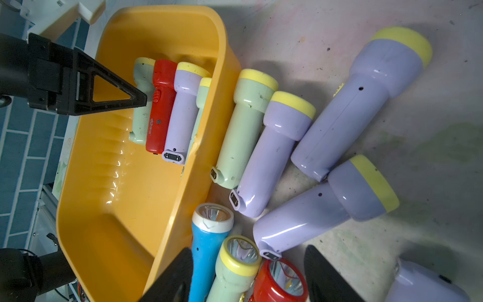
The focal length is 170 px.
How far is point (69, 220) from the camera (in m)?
0.29
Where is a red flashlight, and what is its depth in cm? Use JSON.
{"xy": [165, 66], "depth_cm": 22.4}
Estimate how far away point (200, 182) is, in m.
0.19
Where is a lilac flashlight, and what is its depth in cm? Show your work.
Location: (290, 112)
Opposite edges: (243, 214), (297, 96)
Apparent span = √((297 - 243)² + (214 - 96)²) = 130 px
True span ≈ 11.8 cm
Depth = focal length × true span / apparent span = 170 × 11.8 / 130 = 15.4 cm
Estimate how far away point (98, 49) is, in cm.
25.1
